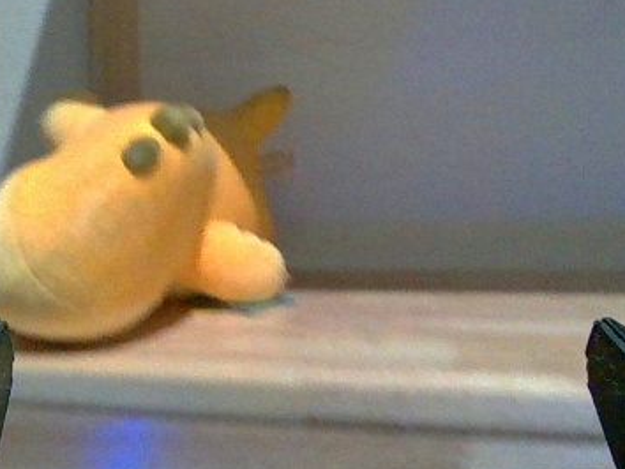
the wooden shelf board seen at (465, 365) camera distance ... 29 cm
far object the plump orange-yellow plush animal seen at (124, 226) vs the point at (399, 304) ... The point at (399, 304)
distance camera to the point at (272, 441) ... 28 cm
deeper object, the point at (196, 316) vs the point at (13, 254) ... The point at (196, 316)
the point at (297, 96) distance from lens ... 55 cm
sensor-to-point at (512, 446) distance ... 26 cm
